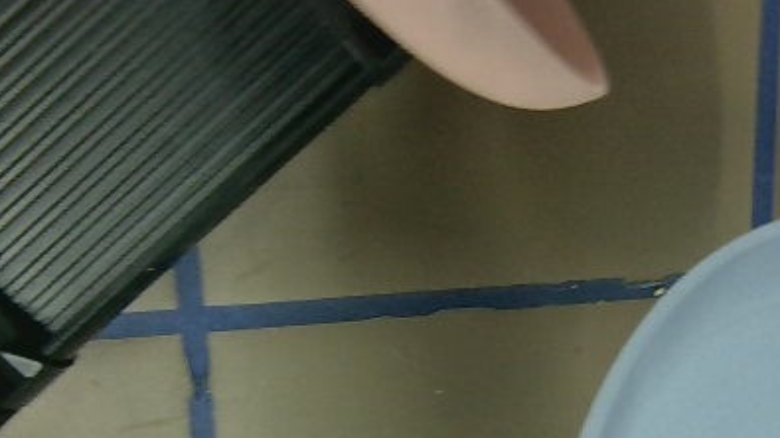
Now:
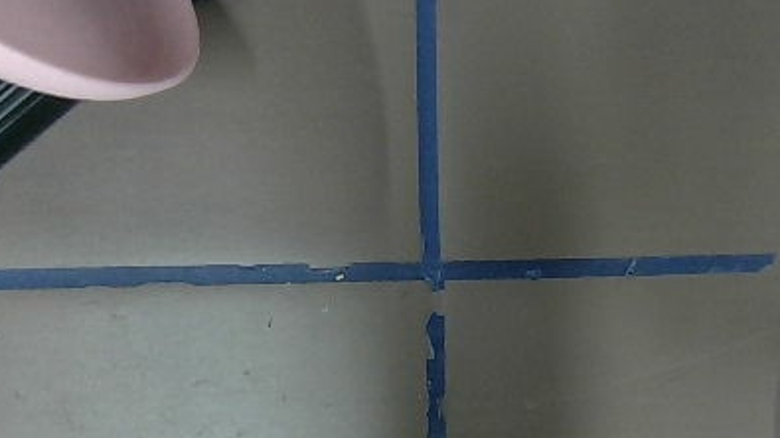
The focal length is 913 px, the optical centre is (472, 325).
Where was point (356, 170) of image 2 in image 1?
[687, 164]
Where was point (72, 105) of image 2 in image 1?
[358, 94]
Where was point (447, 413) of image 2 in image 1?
out of view
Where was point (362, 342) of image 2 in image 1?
hidden
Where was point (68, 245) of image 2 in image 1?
[346, 269]
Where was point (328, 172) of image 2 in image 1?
[655, 168]
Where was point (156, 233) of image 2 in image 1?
[452, 250]
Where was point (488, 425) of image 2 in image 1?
out of view
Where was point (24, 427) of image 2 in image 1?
out of view
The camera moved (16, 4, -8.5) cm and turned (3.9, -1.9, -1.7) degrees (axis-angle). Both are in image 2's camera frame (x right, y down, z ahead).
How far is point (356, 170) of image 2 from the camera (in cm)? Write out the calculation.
Match in image 1: (687, 164)
Lens distortion: small
With the camera's turn undone = (687, 164) rotated by (-3.9, 1.9, 1.7) degrees = (721, 233)
Disparity in x = 721 - 356 = 365 px
Pixels from centre = 721 - 472 = 249 px
Depth = (focal length * move right - pixels from centre * move ahead) / disparity = (913 * 16 - 249 * (-8.5)) / 365 = (14608 - (-2116.5)) / 365 = 16724.5 / 365 = 45.8 cm
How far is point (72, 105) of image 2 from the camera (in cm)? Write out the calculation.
Match in image 1: (358, 94)
Lens distortion: small
With the camera's turn undone = (358, 94) rotated by (-3.9, 1.9, 1.7) degrees = (396, 157)
Disparity in x = 396 - 72 = 324 px
Pixels from centre = 396 - 472 = -76 px
Depth = (focal length * move right - pixels from centre * move ahead) / disparity = (913 * 16 - (-76) * (-8.5)) / 324 = (14608 - 646) / 324 = 13962 / 324 = 43.1 cm
